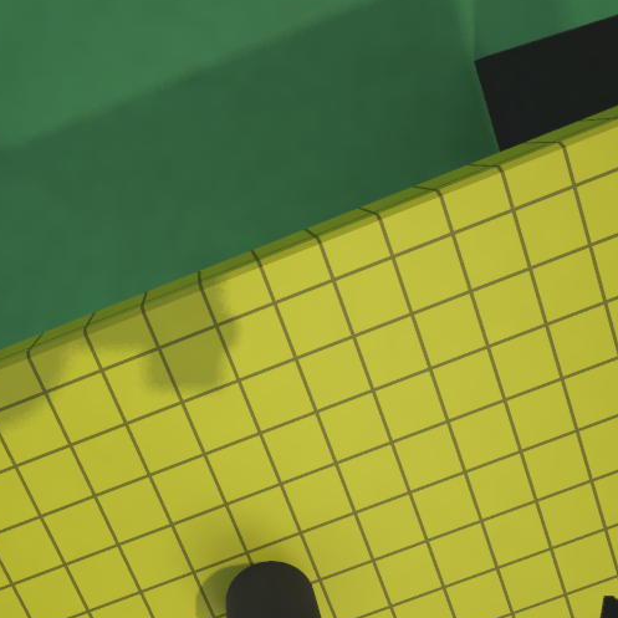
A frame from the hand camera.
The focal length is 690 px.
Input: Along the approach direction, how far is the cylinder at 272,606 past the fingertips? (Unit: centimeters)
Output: 11.5 centimeters
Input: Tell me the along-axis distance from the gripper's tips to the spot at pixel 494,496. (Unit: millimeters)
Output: 146 millimeters
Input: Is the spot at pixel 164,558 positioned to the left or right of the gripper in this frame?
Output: left
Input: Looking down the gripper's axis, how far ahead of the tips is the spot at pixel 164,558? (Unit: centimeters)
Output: 14.1 centimeters
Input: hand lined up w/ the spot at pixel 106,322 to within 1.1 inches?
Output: no
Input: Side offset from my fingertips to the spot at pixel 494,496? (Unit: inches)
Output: 3.8 inches right
